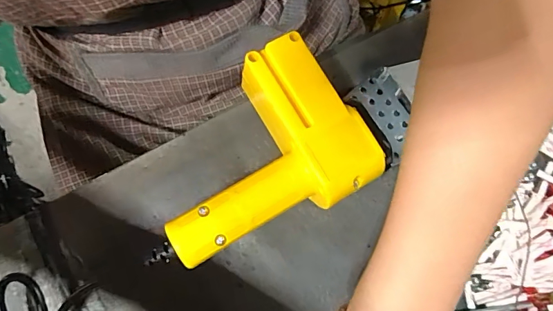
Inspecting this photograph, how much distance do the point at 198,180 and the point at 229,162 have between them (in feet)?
0.09

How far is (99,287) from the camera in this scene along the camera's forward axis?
286 mm

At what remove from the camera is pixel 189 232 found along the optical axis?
0.24 m

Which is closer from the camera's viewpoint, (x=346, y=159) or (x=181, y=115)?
(x=346, y=159)

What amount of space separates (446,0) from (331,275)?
198mm

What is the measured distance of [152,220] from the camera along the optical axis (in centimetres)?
29.8

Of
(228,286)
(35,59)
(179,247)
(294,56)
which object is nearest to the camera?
(179,247)

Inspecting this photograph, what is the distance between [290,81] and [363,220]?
0.12 m

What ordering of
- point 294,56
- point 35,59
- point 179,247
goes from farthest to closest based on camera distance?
point 35,59 → point 294,56 → point 179,247

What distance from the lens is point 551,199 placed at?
0.30m

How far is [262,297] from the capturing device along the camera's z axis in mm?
292

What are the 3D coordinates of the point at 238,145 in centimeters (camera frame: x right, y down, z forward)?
(-3.0, -0.8, 31.0)

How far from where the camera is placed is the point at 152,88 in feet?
1.26

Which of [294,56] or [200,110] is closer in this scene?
[294,56]

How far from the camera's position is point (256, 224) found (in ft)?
0.83

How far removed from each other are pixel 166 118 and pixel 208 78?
0.10 meters

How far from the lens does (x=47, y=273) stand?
29.1cm

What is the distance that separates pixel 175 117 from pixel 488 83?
0.35m

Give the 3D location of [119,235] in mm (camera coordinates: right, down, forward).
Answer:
(-116, 59, 297)

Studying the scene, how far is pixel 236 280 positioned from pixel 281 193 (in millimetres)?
86

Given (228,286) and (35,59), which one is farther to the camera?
(35,59)

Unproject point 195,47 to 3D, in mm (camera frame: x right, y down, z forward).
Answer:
(-70, -93, 342)

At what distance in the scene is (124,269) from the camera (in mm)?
292
